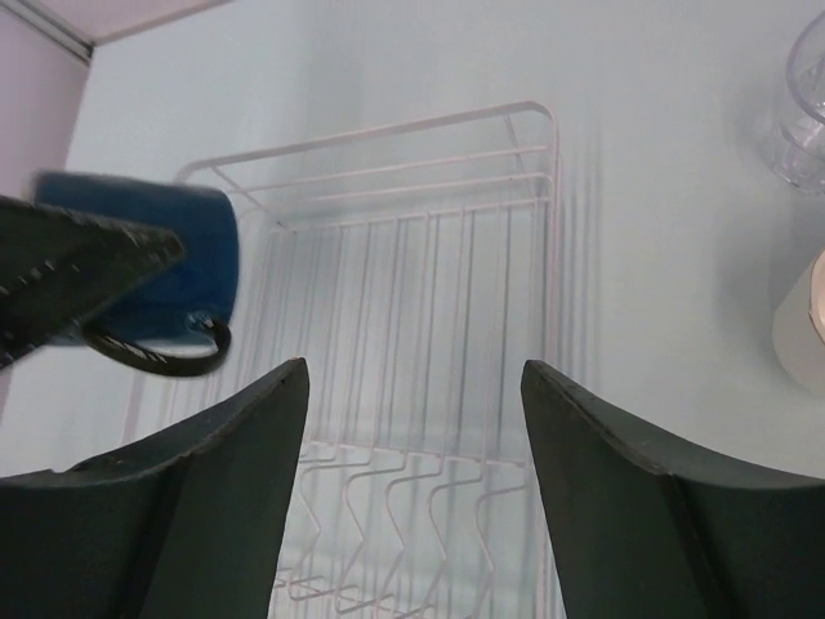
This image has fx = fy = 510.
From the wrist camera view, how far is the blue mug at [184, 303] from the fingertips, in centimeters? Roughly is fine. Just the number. 14
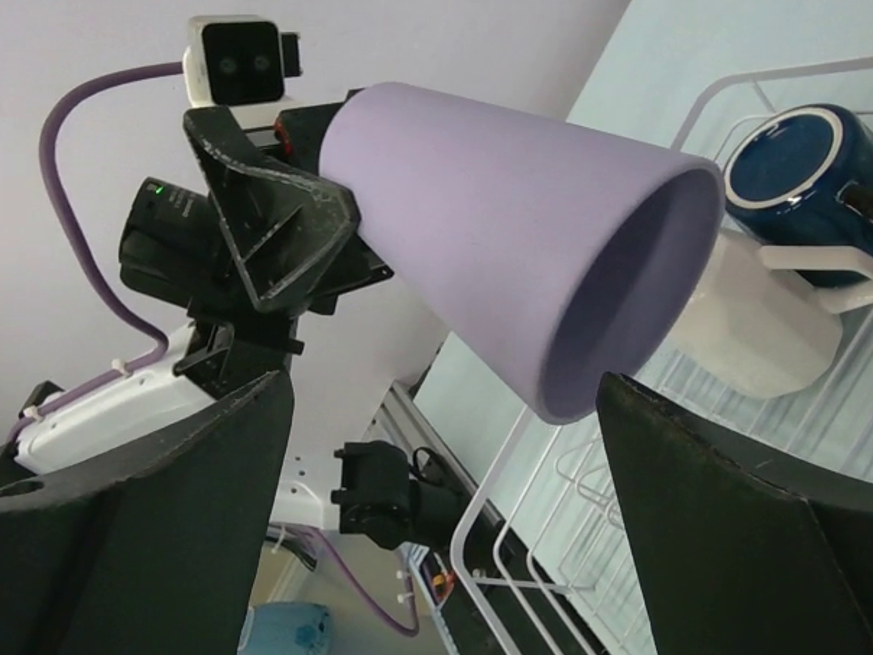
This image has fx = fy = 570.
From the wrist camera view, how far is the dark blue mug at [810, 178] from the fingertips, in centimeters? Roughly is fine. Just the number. 28
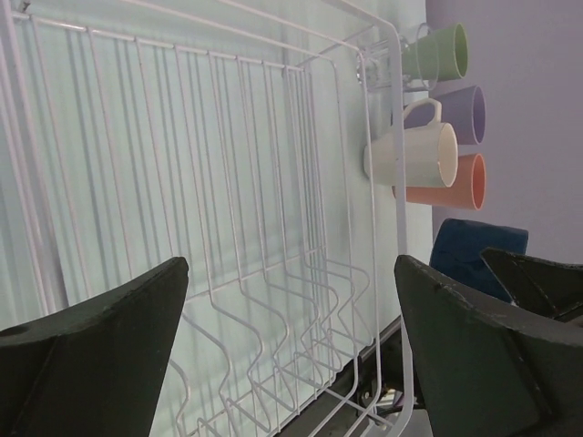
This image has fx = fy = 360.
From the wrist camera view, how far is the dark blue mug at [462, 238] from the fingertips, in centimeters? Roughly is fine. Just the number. 30
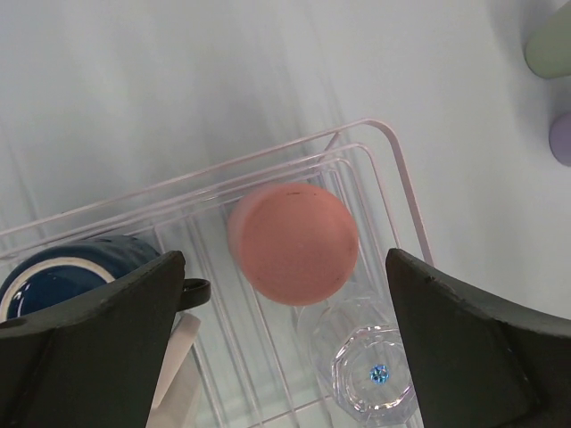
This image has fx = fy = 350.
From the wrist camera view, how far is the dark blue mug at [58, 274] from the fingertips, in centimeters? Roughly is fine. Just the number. 14
